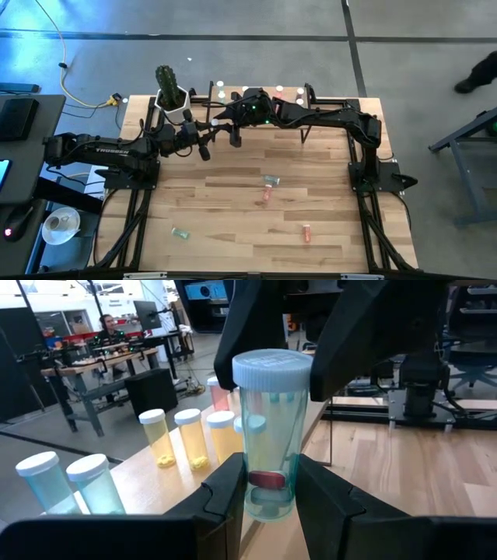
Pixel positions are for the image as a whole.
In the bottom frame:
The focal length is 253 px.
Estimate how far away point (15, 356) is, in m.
3.297
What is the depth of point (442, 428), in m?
0.544
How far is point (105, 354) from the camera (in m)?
3.311
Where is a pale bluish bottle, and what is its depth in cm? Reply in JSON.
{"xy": [267, 436], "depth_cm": 8.4}
